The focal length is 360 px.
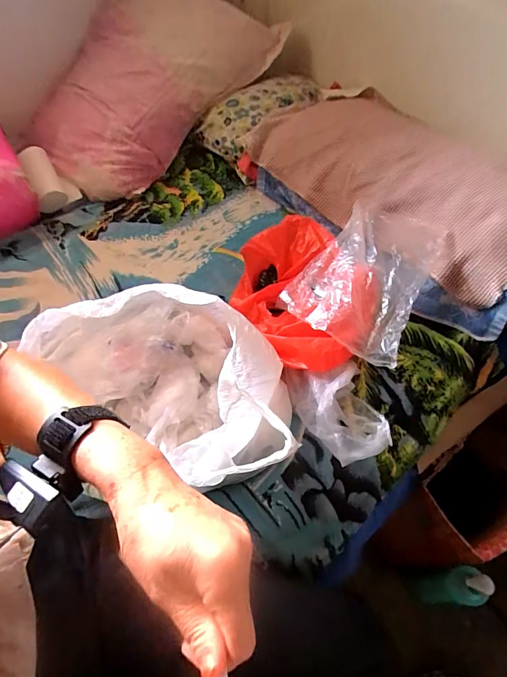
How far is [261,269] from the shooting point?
727 millimetres

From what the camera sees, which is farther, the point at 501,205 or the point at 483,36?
the point at 483,36

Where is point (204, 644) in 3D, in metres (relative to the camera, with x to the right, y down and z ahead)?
(-0.028, 0.174, 0.206)

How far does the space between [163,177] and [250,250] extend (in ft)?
1.204

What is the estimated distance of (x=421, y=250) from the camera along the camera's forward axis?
640 mm

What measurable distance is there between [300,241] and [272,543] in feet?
1.656

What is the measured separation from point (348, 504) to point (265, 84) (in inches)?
35.84

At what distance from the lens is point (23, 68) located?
2.588 ft

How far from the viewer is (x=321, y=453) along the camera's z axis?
55.2 cm

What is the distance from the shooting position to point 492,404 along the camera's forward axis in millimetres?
636

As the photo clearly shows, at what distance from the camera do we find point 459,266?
0.623 m

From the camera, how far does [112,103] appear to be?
76.9cm

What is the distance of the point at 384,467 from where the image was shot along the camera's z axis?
56.9 cm

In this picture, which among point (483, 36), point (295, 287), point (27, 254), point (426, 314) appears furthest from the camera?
point (483, 36)

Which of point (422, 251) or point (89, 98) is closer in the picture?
point (422, 251)

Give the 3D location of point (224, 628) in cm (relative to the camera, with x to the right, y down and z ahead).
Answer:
(-1.7, 16.6, 20.8)

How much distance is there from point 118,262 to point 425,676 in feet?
3.509

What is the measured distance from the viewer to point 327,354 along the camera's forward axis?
0.563 metres

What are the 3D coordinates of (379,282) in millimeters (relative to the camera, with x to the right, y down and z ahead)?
(204, -90, 588)

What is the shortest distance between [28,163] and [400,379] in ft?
2.870

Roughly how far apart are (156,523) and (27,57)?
37.76 inches

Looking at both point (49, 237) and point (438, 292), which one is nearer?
point (438, 292)

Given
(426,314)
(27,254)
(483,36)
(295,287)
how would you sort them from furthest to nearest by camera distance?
1. (483,36)
2. (27,254)
3. (426,314)
4. (295,287)
